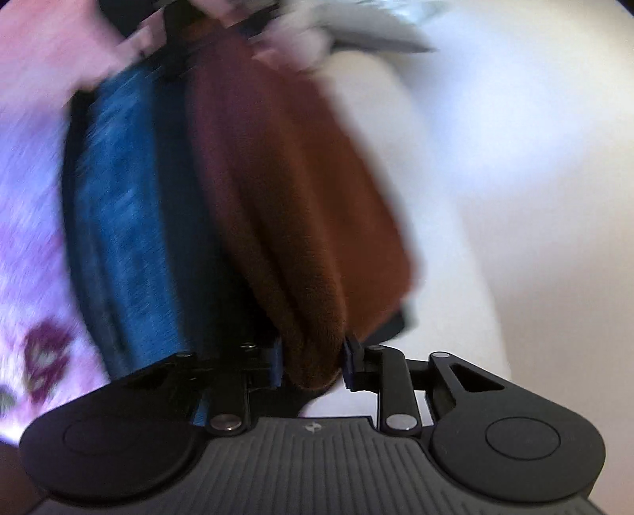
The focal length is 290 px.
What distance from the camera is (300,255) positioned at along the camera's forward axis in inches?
4.13

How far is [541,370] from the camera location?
590 millimetres

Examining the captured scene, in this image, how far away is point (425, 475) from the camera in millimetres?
41

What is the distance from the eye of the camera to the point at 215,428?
0.055 metres

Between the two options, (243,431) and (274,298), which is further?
(274,298)

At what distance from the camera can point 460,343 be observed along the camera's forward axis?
0.578 metres

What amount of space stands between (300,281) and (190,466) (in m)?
0.073

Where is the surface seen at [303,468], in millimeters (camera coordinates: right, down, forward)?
(-3, 34, 45)

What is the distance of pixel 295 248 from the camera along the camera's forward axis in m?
0.105

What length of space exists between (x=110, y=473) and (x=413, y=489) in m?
0.053

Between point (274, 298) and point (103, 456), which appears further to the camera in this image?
point (274, 298)

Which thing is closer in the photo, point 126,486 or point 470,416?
point 126,486

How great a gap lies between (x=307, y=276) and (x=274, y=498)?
77 mm

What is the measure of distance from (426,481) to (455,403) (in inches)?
1.03

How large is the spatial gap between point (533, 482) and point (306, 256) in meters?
0.095

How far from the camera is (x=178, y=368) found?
0.078 metres

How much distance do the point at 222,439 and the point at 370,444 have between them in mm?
29

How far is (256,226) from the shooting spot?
0.106m

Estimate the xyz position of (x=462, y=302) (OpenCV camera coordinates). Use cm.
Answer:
(31.6, 5.9, 60.7)

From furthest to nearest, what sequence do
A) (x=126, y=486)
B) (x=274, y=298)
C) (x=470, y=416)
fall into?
(x=274, y=298) > (x=470, y=416) > (x=126, y=486)

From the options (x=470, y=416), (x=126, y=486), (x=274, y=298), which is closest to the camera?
(x=126, y=486)

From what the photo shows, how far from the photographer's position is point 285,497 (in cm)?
3.8

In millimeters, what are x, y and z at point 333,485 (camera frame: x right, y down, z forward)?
(2, 35, 41)
